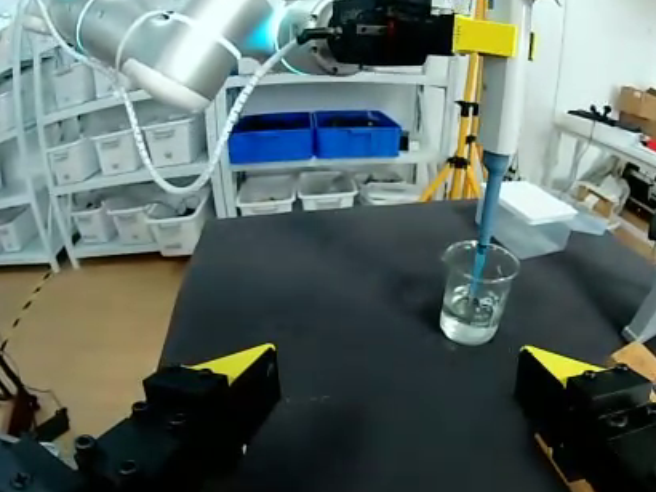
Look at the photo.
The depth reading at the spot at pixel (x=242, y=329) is 0.33 m.
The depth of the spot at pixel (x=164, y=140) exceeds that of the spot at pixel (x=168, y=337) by 1.23 m.
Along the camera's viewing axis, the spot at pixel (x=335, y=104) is 2.03 m out.
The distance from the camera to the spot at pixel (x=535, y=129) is 2.24 m.
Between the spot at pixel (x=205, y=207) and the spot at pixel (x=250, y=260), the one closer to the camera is the spot at pixel (x=250, y=260).
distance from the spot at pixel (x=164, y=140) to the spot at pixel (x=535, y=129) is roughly 2.64 m
